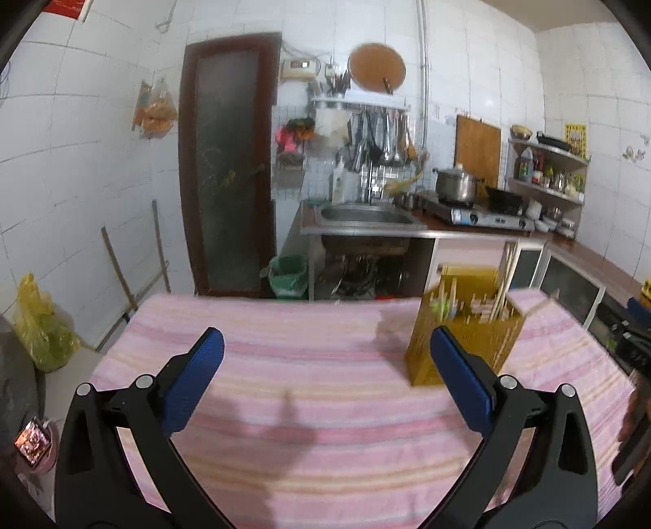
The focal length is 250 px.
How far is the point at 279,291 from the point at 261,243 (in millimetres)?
460

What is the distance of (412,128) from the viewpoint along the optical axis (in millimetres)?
1380

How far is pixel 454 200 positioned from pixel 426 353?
1.156 meters

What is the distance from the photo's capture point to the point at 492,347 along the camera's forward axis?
0.285 meters

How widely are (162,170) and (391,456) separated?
1853 mm

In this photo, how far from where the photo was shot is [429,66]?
121.2 cm

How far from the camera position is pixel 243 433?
24.3cm

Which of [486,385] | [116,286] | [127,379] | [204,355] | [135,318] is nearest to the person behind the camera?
[486,385]

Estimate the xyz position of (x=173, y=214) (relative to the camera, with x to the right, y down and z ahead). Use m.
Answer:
(-1.059, -0.311, 1.508)

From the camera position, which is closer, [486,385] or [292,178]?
[486,385]

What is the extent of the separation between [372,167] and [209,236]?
117.2 centimetres

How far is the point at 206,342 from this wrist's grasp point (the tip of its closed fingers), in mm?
63

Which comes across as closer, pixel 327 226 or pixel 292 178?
pixel 327 226

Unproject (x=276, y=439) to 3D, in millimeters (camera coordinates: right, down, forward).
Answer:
(-60, 218, 242)

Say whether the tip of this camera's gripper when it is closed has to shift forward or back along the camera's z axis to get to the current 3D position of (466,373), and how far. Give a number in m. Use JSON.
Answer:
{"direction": "back", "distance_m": 0.057}

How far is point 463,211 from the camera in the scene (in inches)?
44.30

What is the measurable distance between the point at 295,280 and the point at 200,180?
0.933m

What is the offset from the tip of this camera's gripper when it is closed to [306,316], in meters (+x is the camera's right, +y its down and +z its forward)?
(-0.035, 0.077, 0.343)

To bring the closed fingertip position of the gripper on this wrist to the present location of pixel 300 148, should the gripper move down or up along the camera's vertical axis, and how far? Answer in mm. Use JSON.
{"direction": "up", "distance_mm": 692}

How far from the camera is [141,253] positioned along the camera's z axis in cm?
131.9

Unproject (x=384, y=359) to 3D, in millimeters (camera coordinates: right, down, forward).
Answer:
(96, 163, 378)

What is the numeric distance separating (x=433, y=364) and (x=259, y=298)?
1655 millimetres

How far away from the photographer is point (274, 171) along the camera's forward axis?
145.8 cm

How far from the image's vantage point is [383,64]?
119.7 cm

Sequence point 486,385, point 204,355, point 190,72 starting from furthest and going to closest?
point 190,72, point 204,355, point 486,385

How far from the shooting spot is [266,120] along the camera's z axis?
1331 mm

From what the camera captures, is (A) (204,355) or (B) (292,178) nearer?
(A) (204,355)
